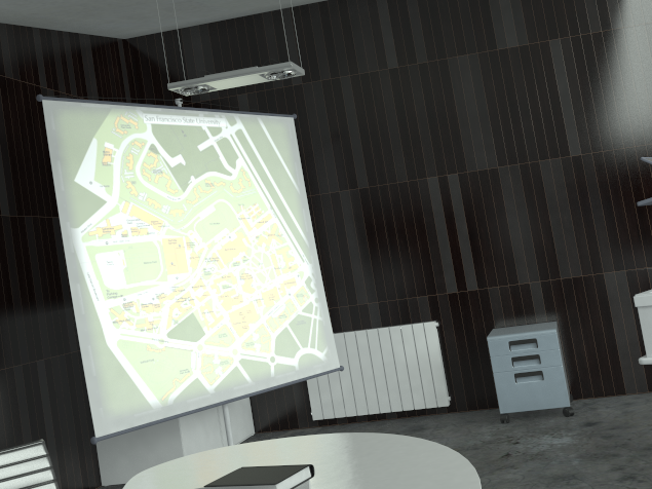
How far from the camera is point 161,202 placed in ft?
17.6

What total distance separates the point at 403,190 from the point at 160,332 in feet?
7.92

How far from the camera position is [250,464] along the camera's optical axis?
2380 mm

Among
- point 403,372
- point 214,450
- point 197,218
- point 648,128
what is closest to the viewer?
point 214,450

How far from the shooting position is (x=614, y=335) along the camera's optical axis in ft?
21.3

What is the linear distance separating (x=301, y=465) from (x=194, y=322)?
3.42m

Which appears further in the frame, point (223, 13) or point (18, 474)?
point (223, 13)

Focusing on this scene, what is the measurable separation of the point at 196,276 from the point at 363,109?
86.2 inches

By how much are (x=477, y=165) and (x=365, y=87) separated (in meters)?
1.06

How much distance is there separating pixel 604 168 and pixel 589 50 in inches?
34.6

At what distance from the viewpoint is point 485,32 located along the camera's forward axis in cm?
672

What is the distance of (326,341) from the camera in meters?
6.26

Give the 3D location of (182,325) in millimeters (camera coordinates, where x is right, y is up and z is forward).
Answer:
(-820, -459, 5328)

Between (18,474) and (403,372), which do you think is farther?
(403,372)

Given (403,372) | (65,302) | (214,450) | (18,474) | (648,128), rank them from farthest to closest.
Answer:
1. (403,372)
2. (648,128)
3. (65,302)
4. (18,474)
5. (214,450)

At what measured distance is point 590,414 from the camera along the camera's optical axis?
601 cm

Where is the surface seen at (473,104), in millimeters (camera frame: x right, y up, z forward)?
(1108, 1050, 6731)

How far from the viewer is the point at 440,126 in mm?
6790

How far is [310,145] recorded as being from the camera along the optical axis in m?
7.05

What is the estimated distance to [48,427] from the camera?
565 centimetres

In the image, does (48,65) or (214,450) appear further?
(48,65)

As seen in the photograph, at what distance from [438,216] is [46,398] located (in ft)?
9.79

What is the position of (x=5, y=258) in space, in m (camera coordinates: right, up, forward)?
(-1.86, -0.08, 5.46)
